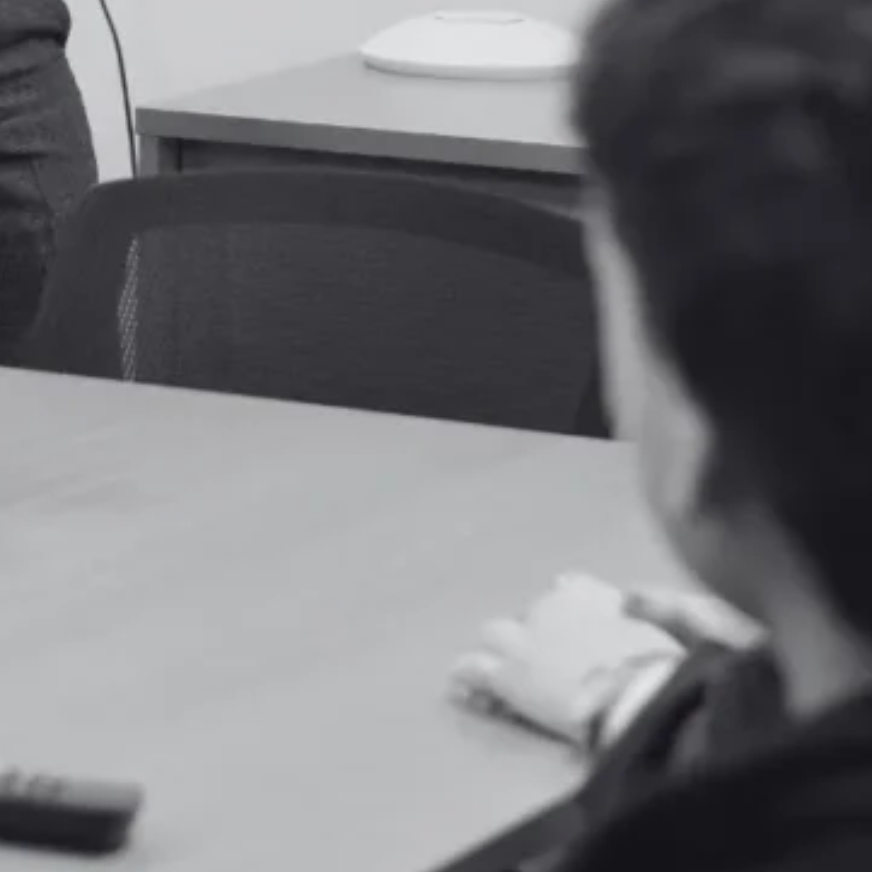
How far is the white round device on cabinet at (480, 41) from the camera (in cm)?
644.5
